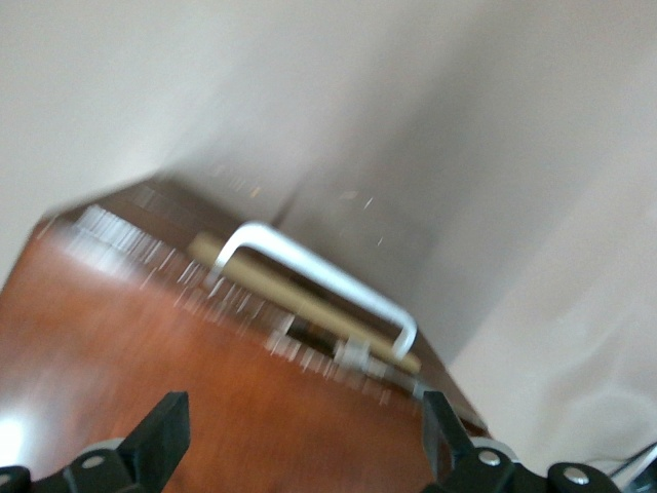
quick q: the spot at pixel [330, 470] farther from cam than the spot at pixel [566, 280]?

no

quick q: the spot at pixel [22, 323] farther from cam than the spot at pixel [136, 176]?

no

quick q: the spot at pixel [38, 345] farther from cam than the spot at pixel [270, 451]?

no

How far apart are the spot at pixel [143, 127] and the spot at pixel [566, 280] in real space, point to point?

52.8 centimetres

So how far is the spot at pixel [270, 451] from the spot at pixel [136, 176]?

Somewhere around 29.9 centimetres.

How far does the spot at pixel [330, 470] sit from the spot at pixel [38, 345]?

About 20.5 centimetres, straight-line.

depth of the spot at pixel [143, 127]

That's 39.3 centimetres.

